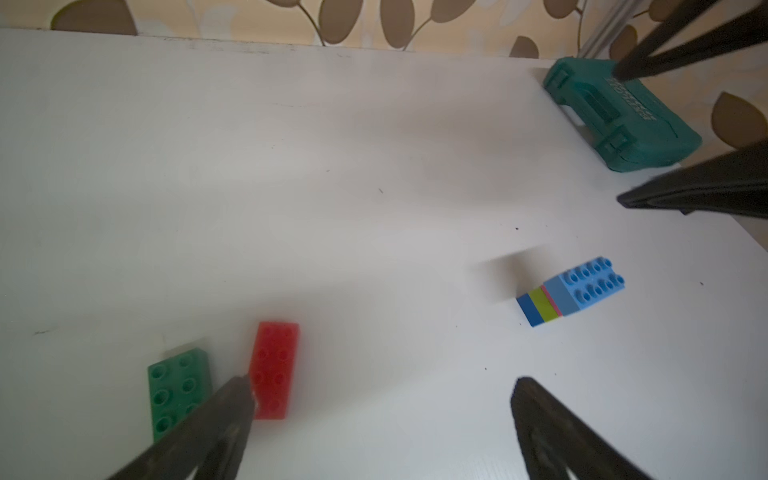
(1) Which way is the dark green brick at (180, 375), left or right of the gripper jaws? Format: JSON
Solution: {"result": "left"}
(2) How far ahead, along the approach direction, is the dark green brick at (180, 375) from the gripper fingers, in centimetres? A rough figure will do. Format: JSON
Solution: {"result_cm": 7}
